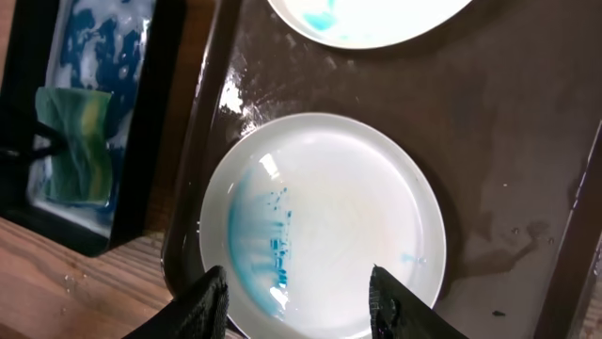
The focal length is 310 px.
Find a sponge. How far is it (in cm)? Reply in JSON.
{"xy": [80, 141], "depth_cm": 29.2}
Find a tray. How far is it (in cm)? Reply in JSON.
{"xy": [509, 141], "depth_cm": 20.1}
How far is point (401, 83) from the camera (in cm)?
22.5
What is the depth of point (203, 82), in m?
0.272
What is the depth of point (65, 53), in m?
0.338
